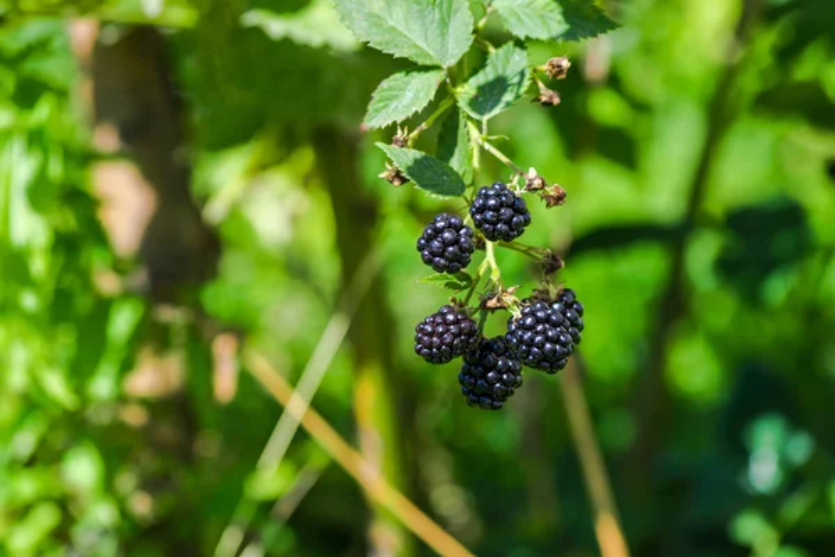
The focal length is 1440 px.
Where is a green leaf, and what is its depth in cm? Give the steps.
Position in the image: (425, 170)
Endpoints: (377, 144), (462, 191)
Size in pixels = sqrt((462 - 377)^2 + (191 - 144)^2) = 97 px
Actual size: about 2.5 cm
Distance from the camera = focal length * actual size / size in pixels = 1440 * 2.5 / 97 = 37.1 cm
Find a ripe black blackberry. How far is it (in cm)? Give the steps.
Position in the image: (490, 373)
Endpoints: (480, 407), (501, 337)
Size in pixels = sqrt((501 - 480)^2 + (407 - 337)^2) = 73 px
Actual size: about 1.9 cm
Distance from the camera = focal length * actual size / size in pixels = 1440 * 1.9 / 73 = 37.5 cm
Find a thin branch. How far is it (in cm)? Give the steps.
Position in the image: (491, 148)
Endpoints: (468, 126), (523, 173)
Size in pixels = sqrt((523 - 468)^2 + (173 - 126)^2) = 72 px
Actual size: about 2.0 cm
Distance from the camera = focal length * actual size / size in pixels = 1440 * 2.0 / 72 = 40.0 cm
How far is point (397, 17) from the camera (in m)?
0.394
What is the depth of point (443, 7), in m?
0.395
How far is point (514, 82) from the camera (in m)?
0.387
